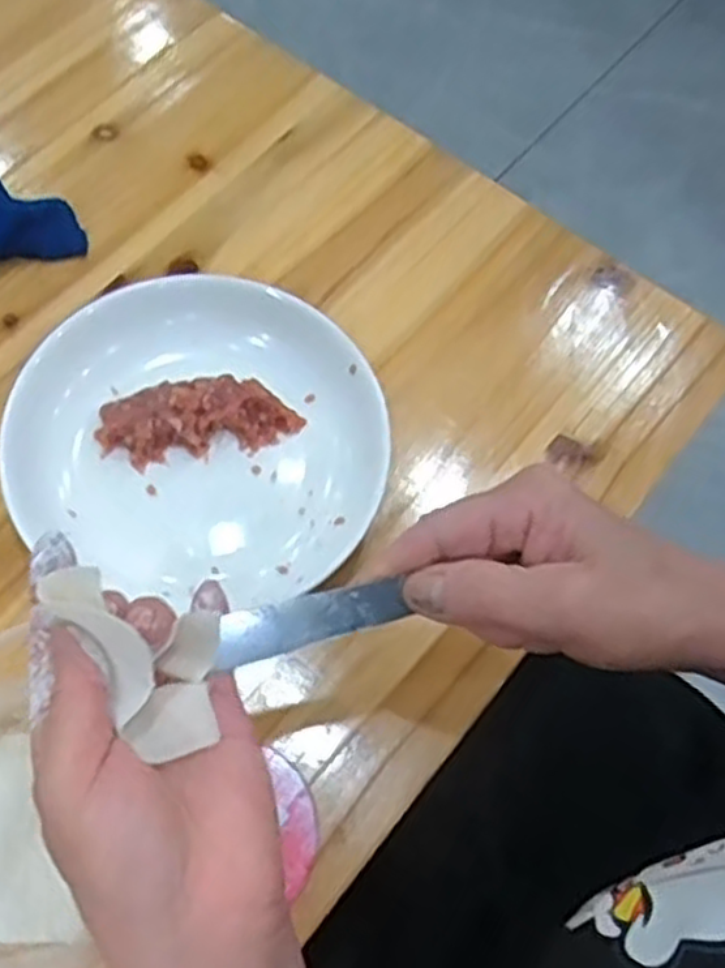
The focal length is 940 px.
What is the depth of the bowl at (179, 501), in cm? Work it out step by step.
Endpoints: (0, 449), (391, 449)
Actual size ~ 18.9 cm
Size in the image = 391 - 0 = 391 px
Distance from the camera = focal length * actual size / size in the image = 940 * 18.9 / 391 = 45.4 cm
